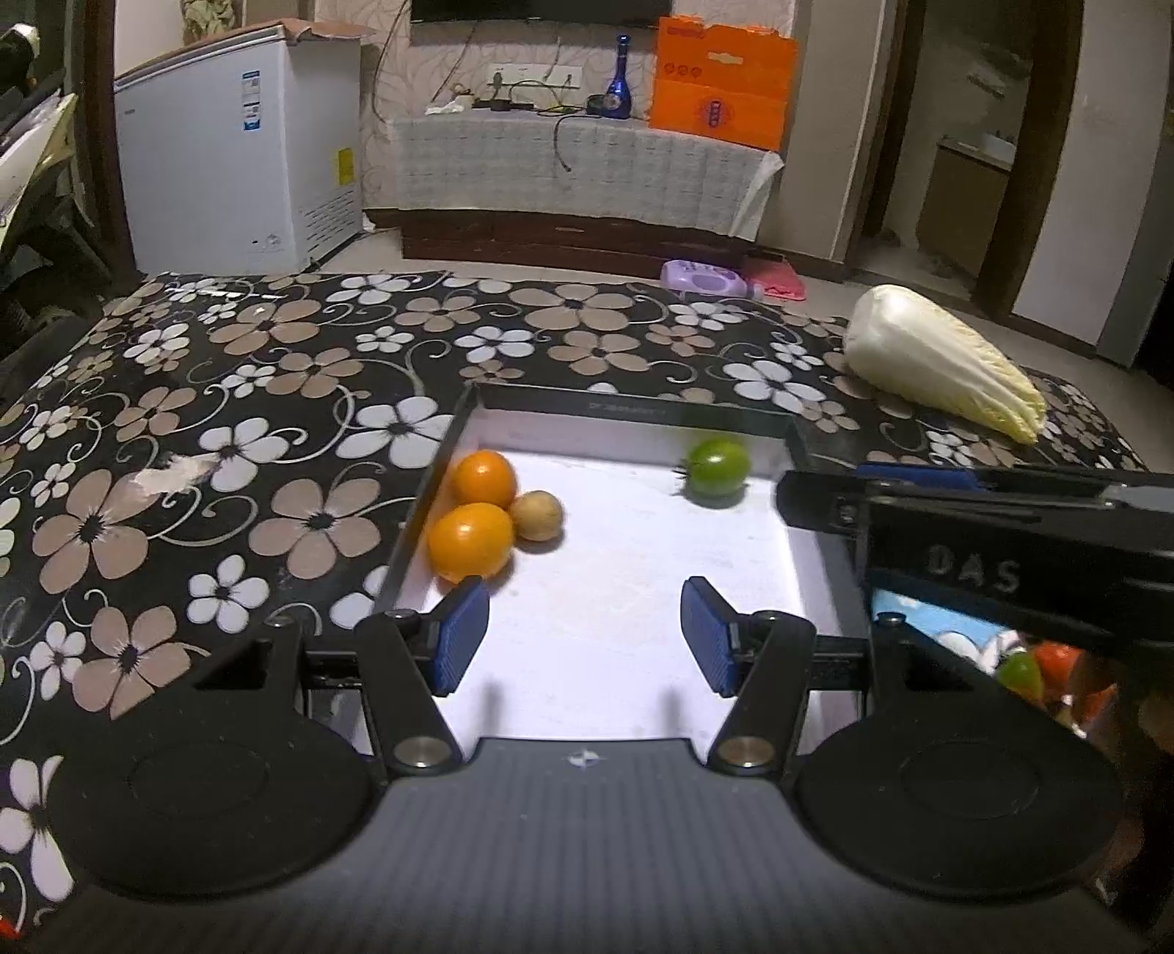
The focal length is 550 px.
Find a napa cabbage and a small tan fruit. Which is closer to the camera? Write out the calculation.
Napa cabbage: at (947, 364), depth ≈ 35.4 cm
Small tan fruit: at (538, 516), depth ≈ 24.1 cm
Comparison: 24.1 < 35.4
Closer: small tan fruit
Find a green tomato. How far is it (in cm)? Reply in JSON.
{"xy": [717, 464], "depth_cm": 27.1}
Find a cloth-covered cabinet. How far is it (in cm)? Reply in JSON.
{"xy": [580, 169], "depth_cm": 150.8}
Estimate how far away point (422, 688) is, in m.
0.075
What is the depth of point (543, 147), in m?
1.468
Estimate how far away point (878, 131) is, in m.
1.620
